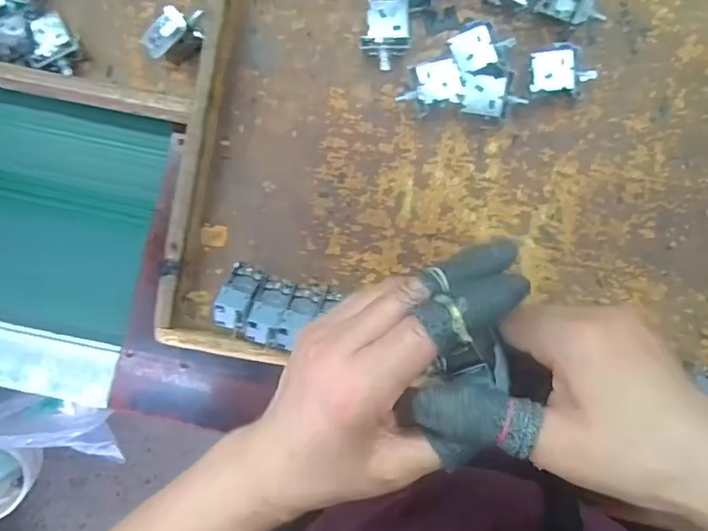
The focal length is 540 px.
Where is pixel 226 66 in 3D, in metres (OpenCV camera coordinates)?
(-0.102, -0.159, 0.445)

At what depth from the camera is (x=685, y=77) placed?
42.8cm

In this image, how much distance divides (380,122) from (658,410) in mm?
309

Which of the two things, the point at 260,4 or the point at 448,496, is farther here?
the point at 260,4

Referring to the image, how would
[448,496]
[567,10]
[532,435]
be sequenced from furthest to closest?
[567,10], [448,496], [532,435]

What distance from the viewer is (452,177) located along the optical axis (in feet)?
1.461

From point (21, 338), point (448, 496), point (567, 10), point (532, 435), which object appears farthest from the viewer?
point (21, 338)

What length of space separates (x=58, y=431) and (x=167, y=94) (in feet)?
1.956

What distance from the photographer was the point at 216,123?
1.466 ft

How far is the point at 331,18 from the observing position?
0.447m

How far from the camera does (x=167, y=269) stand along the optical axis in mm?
429

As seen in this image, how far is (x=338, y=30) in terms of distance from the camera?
17.62 inches

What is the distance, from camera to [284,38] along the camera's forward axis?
17.61 inches

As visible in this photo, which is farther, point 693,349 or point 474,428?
point 693,349

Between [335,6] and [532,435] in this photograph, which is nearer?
[532,435]

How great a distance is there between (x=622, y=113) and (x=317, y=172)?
0.826 ft

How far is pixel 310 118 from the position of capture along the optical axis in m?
0.452

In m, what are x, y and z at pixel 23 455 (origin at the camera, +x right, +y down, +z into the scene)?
(-0.479, 0.276, 0.792)

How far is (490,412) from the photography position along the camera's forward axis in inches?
9.00

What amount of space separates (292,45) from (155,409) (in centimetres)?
32.4

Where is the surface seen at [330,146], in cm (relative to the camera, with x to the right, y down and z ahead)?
(-1.9, -9.8, 45.1)

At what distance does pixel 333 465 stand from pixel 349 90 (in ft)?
1.031

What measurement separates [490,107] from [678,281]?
21.0cm
